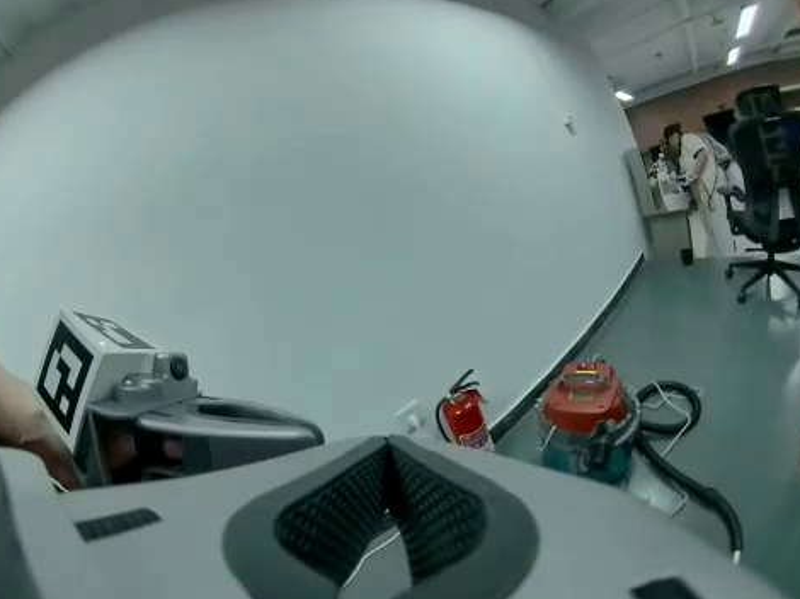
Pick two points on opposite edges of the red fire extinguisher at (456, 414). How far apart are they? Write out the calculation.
Physical span ~ 15.3 cm
Opposite edges: (435, 419), (479, 410)
Span in the image = sqrt((479 - 435)**2 + (419 - 410)**2) = 45 px
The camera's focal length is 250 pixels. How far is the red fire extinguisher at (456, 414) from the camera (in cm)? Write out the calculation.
Distance from the camera = focal length * physical span / span in the image = 250 * 15.3 / 45 = 85.0 cm
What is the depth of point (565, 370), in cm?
69.4
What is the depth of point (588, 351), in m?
1.272
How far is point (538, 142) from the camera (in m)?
1.099
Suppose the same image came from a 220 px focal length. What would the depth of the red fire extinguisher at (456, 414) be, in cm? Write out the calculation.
Distance from the camera = focal length * physical span / span in the image = 220 * 15.3 / 45 = 74.8 cm
